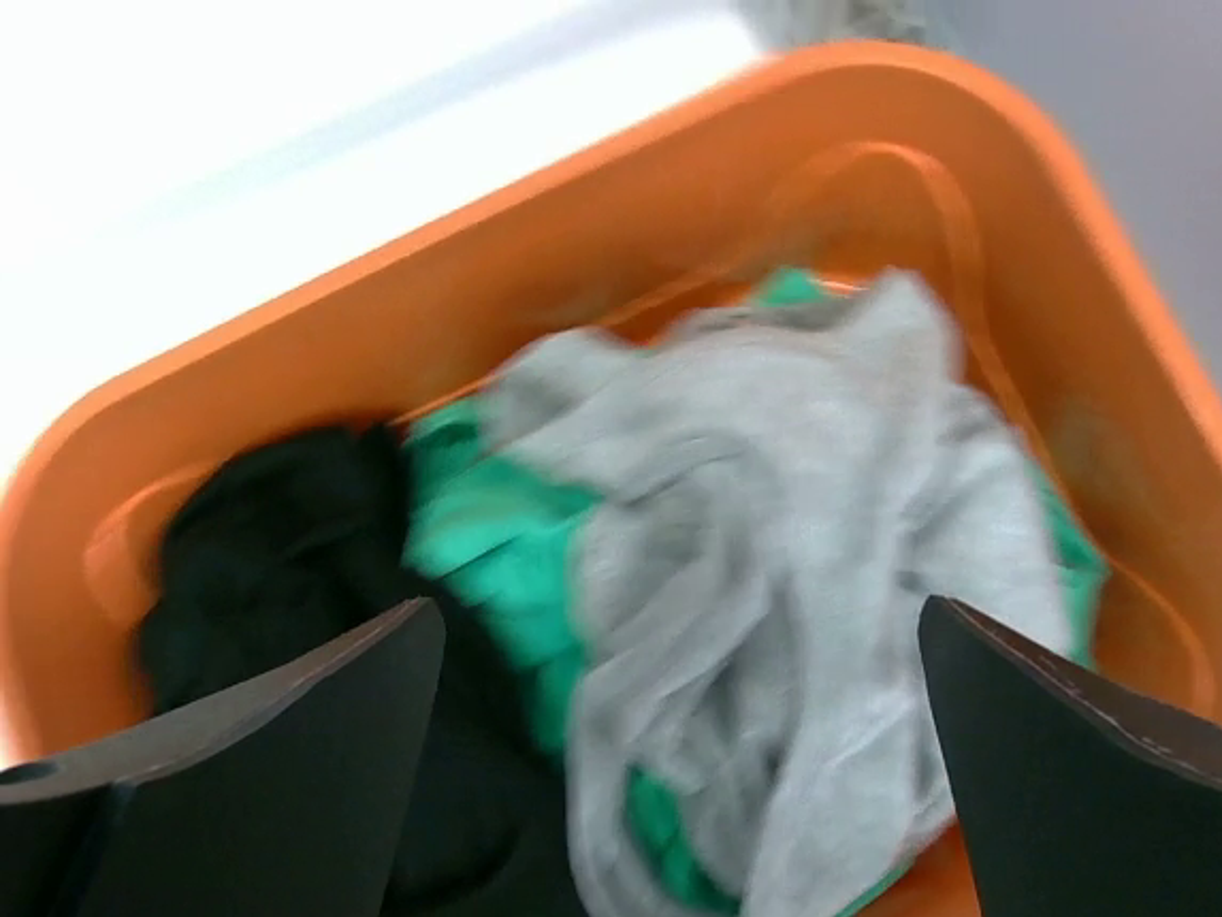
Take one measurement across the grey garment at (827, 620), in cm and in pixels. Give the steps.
Real span ≈ 15.5 cm
Endpoints: (589, 666), (1058, 577)
Span in the image = √((1058 − 589)² + (666 − 577)²) = 477 px
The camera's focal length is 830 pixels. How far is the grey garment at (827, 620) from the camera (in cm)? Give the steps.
Distance = focal length × real span / span in the image = 830 × 15.5 / 477 = 27.0 cm
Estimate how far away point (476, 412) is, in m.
0.340
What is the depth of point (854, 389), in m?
0.268
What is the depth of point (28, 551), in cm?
27.5
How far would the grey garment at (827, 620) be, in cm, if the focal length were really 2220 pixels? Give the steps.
Distance = focal length × real span / span in the image = 2220 × 15.5 / 477 = 72.1 cm
